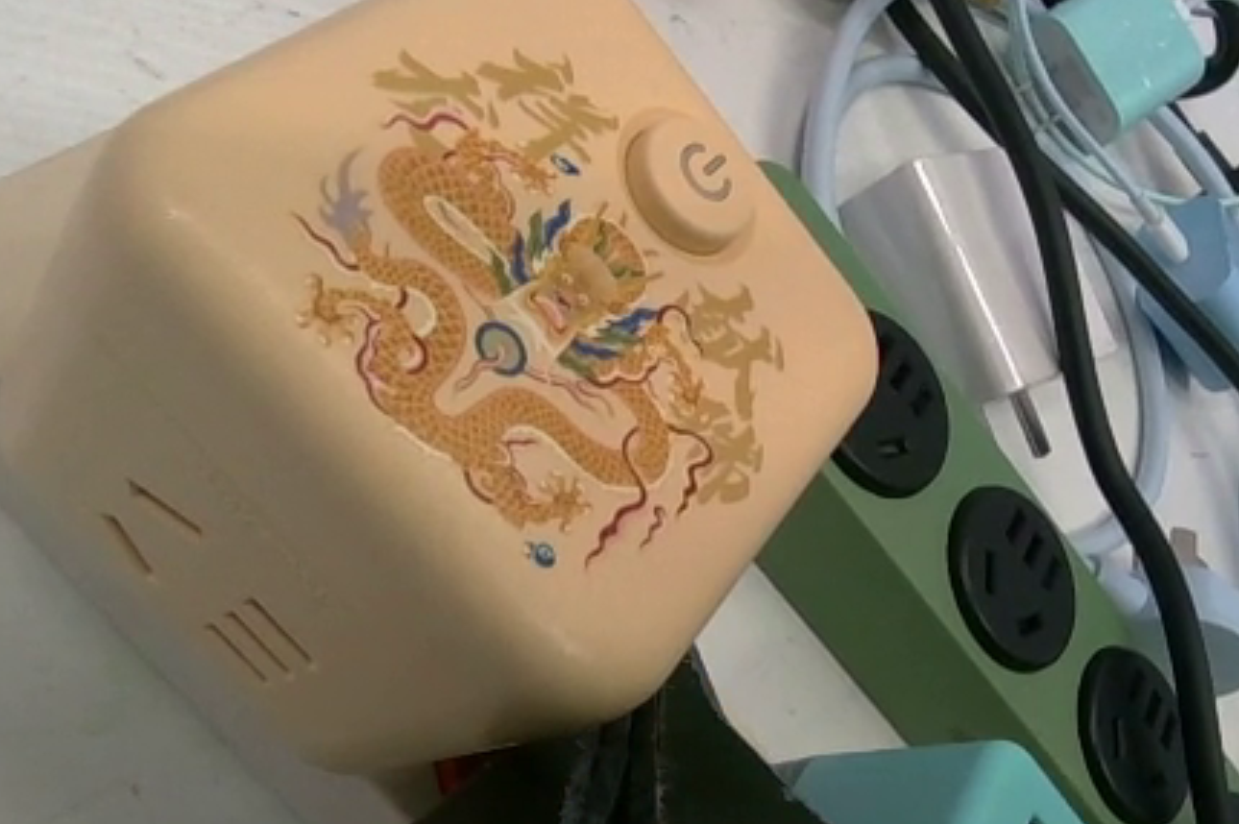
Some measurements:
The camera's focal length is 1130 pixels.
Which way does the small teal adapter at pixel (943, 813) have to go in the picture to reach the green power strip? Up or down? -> up
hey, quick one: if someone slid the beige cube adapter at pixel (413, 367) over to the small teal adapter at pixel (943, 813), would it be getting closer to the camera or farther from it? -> farther
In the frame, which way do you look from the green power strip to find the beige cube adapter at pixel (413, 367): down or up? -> up
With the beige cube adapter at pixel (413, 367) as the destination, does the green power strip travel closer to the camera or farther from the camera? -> closer
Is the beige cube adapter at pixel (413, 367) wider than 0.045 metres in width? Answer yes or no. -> Yes.
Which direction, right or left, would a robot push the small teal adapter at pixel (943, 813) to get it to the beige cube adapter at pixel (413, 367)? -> left
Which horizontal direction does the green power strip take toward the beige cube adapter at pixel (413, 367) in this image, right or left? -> left
